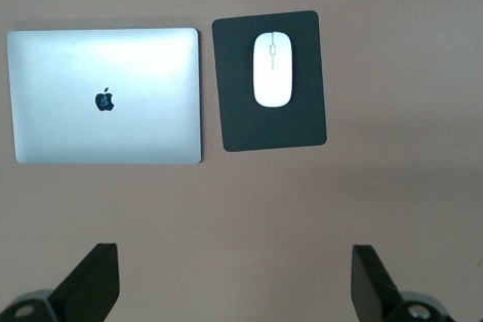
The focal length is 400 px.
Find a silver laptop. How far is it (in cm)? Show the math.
Location: (99, 95)
Opposite edges: (11, 98), (199, 95)
Apparent size = sqrt((199 - 11)^2 + (98 - 95)^2) = 188 px
Real size: about 30.4 cm
Depth = focal length * real size / apparent size = 400 * 30.4 / 188 = 64.7 cm
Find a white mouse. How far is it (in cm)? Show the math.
Location: (273, 49)
Opposite edges: (272, 32), (272, 107)
Apparent size = 107 - 32 = 75 px
Real size: about 11.3 cm
Depth = focal length * real size / apparent size = 400 * 11.3 / 75 = 60.3 cm
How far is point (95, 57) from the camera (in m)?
0.619
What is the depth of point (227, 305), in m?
0.663
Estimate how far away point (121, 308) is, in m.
0.671
